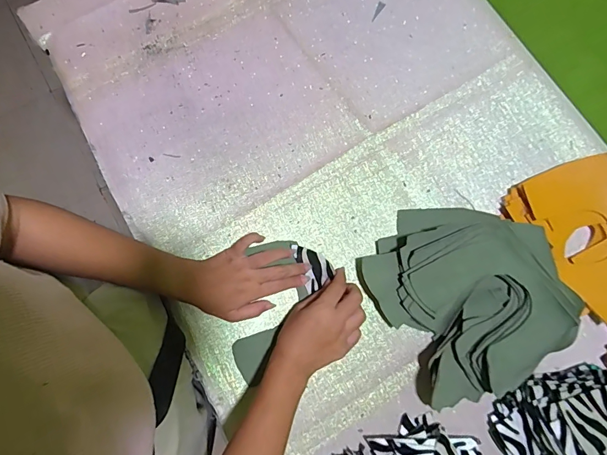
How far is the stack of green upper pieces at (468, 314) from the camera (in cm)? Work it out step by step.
Endpoints: (405, 209), (503, 395)
True size ≈ 24.8 cm
Apparent size = sqrt((503 - 405)^2 + (395 - 209)^2) = 210 px
Focal length ≈ 380 px
Depth = focal length * true size / apparent size = 380 * 24.8 / 210 = 44.9 cm
